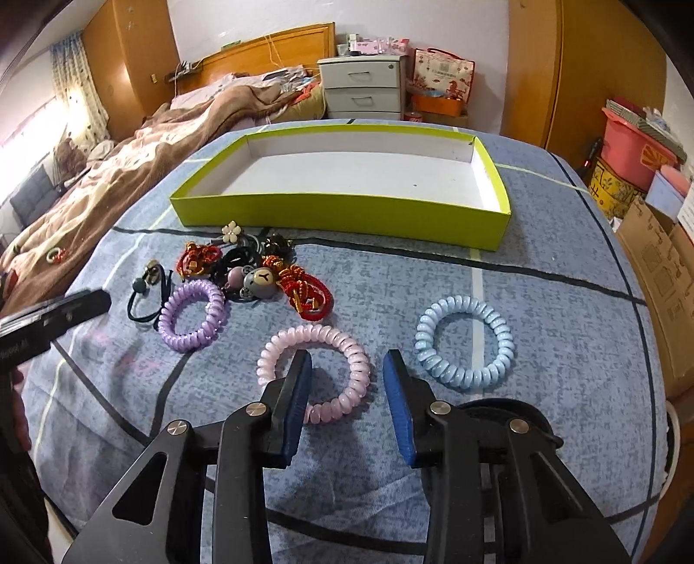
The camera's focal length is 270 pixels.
Q: How far apart are the spot at pixel (x=542, y=290) and the shallow lime-green cardboard box near (x=338, y=215) in real space, point to point? If it isn't there, say 'absent'.
A: 14.5 cm
